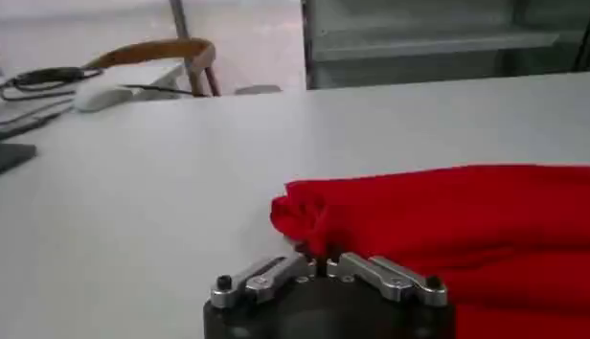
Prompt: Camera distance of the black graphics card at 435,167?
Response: No black graphics card in this image.

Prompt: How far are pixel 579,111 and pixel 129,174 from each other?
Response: About 0.566 meters.

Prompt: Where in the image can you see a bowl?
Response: Not in frame.

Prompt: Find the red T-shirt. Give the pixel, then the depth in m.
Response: 452,220, 0.232 meters

